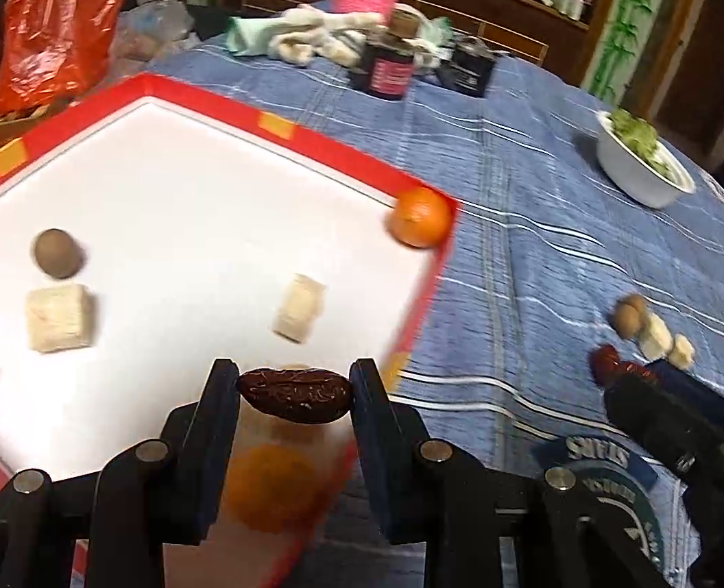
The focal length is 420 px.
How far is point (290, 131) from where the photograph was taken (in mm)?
265

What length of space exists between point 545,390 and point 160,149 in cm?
28.5

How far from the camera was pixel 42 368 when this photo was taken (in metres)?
0.145

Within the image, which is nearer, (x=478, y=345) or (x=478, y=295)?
(x=478, y=345)

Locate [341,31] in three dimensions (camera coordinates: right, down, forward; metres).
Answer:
(-0.013, -0.291, 0.407)

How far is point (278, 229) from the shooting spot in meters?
0.233

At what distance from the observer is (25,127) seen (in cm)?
53.0

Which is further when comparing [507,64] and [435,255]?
[507,64]

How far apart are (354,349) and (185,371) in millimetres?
78

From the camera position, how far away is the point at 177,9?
0.839 metres

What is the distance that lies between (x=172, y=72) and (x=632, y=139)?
0.491m

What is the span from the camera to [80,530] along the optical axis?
0.059 metres

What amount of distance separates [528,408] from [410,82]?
35.3 centimetres

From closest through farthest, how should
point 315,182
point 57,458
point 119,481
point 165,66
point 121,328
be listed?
point 119,481 < point 57,458 < point 121,328 < point 315,182 < point 165,66

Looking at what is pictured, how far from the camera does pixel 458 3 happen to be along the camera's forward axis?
38.19 inches

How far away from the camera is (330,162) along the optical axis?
0.270m

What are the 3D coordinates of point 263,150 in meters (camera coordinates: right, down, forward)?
(-0.067, -0.100, 0.278)
